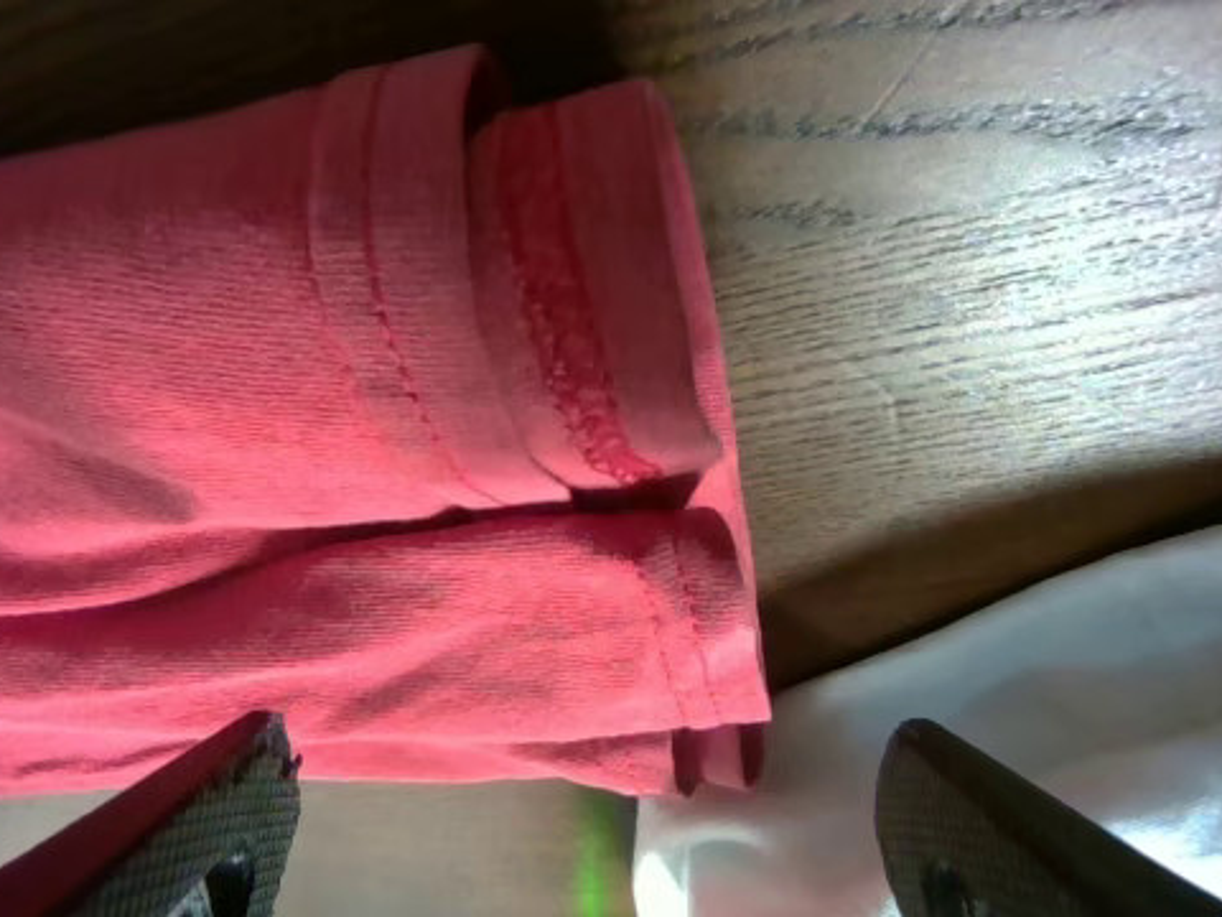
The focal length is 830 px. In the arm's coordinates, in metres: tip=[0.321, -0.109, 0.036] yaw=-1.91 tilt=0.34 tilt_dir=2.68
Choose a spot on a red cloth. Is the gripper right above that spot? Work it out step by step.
Red cloth: pixel (255, 434)
Where the gripper would land: (593, 589)
Offset right in the image: about -0.037 m
Offset up in the image: about 0.029 m
Image right, in the arm's axes = (cos(yaw), sin(yaw)) = (cos(-1.91), sin(-1.91)) = (-0.333, -0.943)
Image up, in the arm's axes = (-sin(yaw), cos(yaw)) = (0.943, -0.333)
Move = offset right * image right + offset up * image up = -0.037 * (-0.333, -0.943) + 0.029 * (0.943, -0.333) = (0.040, 0.025) m
New position = tip + move = (0.321, -0.109) + (0.040, 0.025) = (0.361, -0.084) m
Distance to move = sqrt(0.040^2 + 0.025^2) = 0.047 m
Lined up (within 0.02 m)? 0.047 >= 0.02, so no
